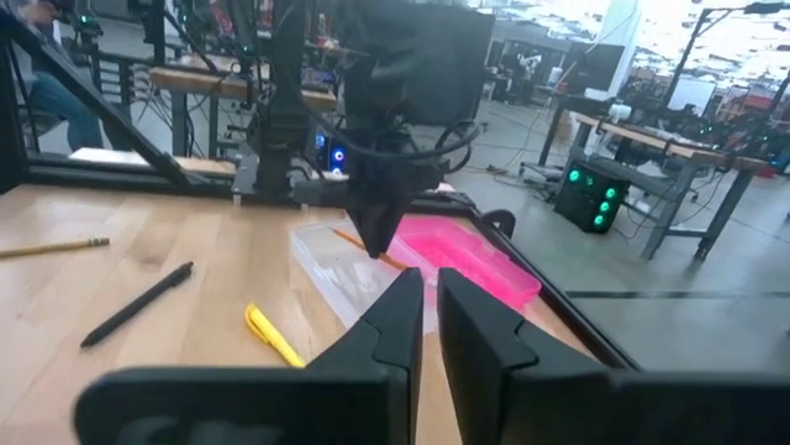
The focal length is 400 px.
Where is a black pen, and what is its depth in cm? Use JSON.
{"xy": [182, 272], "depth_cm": 43.9}
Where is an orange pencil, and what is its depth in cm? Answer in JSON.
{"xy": [341, 234], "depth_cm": 56.5}
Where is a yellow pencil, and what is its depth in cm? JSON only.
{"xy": [96, 241], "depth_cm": 46.6}
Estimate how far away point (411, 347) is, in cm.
6.6
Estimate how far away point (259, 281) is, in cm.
46.1
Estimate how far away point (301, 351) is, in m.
0.374
